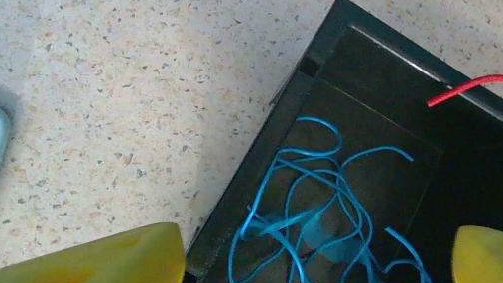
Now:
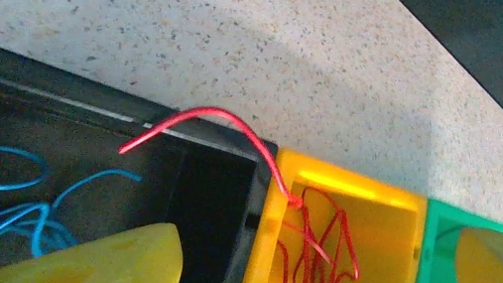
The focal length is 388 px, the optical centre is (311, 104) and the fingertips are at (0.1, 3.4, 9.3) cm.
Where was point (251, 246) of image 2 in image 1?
out of view
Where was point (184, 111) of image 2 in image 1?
[479, 78]
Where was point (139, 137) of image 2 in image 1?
[442, 95]
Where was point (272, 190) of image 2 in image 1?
out of view
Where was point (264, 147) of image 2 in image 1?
out of view
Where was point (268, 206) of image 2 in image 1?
out of view
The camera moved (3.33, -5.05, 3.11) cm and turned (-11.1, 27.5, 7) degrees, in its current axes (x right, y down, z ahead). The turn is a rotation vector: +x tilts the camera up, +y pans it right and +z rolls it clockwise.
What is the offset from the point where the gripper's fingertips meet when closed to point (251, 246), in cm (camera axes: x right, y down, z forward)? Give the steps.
Match in image 1: out of view, so can't triangulate
Depth ~ 16.3 cm
Right of the camera = (x - centre x) * depth / focal length = (251 - 311) * 16.3 / 388 = -2.5 cm
Down from the camera = (y - centre y) * depth / focal length = (246 - 104) * 16.3 / 388 = 6.0 cm
Offset = (right, down, depth) - fingertips = (-2.5, 6.0, 16.3) - (0.1, 3.4, 9.3) = (-2.6, 2.6, 7.0) cm
If I closed now, would that point be between the fingertips? no
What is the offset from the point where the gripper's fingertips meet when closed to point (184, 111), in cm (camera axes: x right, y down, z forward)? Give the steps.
Match in image 1: (479, 78)
Lens distortion: small
With the camera's turn undone = (479, 78) rotated by (11.1, -27.5, -7) degrees = (277, -4)
Parallax in y = -4 - 111 = -115 px
Pixels from centre = -4 - 104 = -108 px
Depth = (focal length * move down - pixels from centre * move ahead) / parallax = (388 * (-5.05) - (-108) * 3.11) / (-115) = (-1959.4 - (-335.88)) / (-115) = -1623.52 / (-115) = 14.1 cm
Right of the camera = (x - centre x) * depth / focal length = (184 - 311) * 14.1 / 388 = -4.6 cm
Down from the camera = (y - centre y) * depth / focal length = (111 - 104) * 14.1 / 388 = 0.3 cm
Offset = (right, down, depth) - fingertips = (-4.6, 0.3, 14.1) - (0.1, 3.4, 9.3) = (-4.7, -3.1, 4.8) cm
If I closed now, would that point be between the fingertips? no
